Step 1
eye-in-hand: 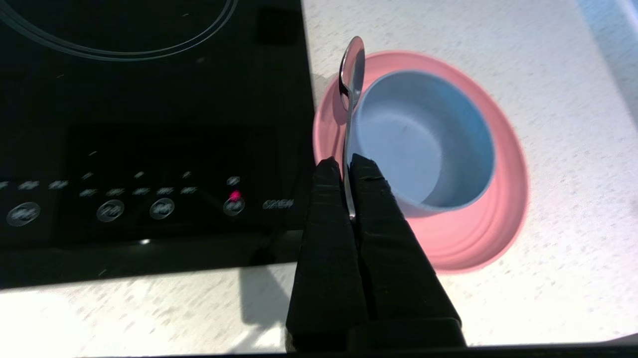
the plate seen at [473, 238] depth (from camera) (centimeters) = 26.0
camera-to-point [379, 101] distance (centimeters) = 25.4
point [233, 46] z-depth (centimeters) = 27.1
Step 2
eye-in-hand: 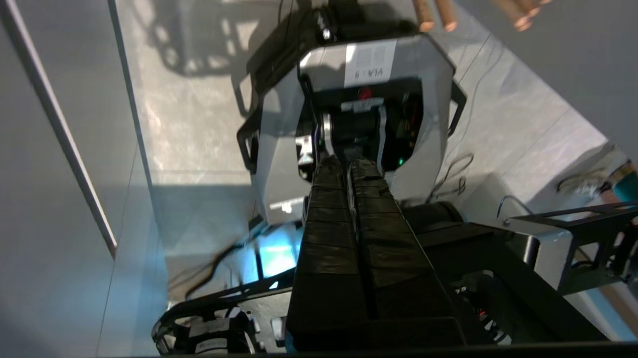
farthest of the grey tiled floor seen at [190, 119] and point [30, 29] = grey tiled floor seen at [190, 119]
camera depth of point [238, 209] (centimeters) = 136.6
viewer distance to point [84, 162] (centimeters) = 49.3
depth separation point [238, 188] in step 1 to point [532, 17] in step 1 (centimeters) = 17.6
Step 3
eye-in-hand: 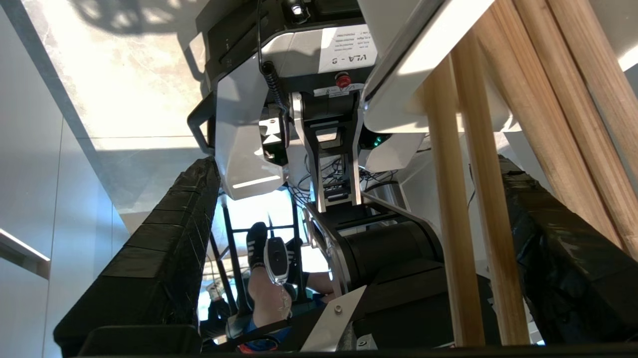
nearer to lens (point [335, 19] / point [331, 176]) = point [335, 19]
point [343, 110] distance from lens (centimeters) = 73.8
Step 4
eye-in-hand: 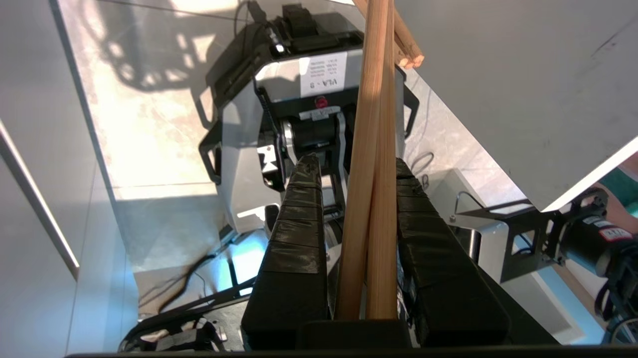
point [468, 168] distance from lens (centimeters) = 167.6
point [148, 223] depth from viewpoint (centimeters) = 126.3
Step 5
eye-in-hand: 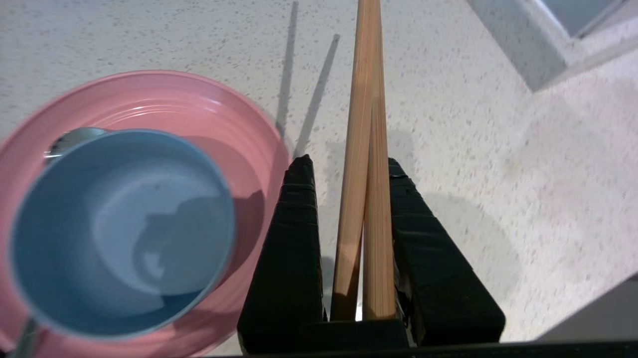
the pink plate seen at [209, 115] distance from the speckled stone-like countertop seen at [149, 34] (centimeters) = 10.4
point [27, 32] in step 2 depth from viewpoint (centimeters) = 33.1
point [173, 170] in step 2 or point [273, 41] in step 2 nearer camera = point [273, 41] in step 2
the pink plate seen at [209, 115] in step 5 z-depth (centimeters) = 24.7
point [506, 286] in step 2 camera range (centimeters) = 39.1
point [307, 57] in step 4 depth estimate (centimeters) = 64.3
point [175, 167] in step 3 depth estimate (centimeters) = 118.9
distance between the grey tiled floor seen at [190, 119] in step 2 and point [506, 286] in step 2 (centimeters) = 89.8
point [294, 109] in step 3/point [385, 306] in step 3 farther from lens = point [294, 109] in step 3
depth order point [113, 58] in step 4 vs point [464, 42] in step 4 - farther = point [113, 58] in step 4
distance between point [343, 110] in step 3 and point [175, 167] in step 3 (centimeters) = 74.3
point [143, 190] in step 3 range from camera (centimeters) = 130.2
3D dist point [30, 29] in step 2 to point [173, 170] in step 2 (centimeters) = 80.5
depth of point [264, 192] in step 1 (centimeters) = 23.6
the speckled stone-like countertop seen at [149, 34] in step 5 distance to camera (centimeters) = 27.8
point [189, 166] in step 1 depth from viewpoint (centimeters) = 23.0
